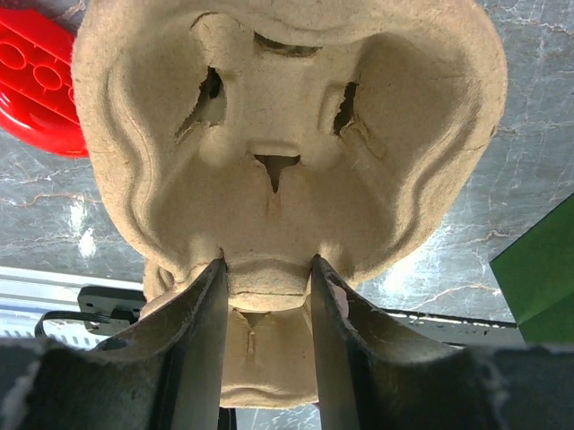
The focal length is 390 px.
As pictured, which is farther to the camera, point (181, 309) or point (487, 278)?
point (487, 278)

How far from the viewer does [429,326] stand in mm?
378

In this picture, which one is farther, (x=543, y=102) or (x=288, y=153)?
(x=543, y=102)

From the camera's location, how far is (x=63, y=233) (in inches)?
11.02

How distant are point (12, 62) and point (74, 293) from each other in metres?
0.225

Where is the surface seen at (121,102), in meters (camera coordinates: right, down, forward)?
(-0.041, -0.028, 0.095)

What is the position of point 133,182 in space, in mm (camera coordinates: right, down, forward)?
(-45, -10, 111)

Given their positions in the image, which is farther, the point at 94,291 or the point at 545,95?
the point at 94,291

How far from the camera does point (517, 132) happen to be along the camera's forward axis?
0.225 m

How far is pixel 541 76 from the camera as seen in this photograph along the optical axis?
7.94 inches

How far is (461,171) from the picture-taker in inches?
4.34

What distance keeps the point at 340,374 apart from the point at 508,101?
0.630 feet

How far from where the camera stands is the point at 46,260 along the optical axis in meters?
0.301

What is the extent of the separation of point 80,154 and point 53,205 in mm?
66

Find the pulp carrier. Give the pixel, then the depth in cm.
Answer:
[283, 152], 15.6 cm

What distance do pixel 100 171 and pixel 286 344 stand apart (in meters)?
0.094

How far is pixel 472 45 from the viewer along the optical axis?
0.086m

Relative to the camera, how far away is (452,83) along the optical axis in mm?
95
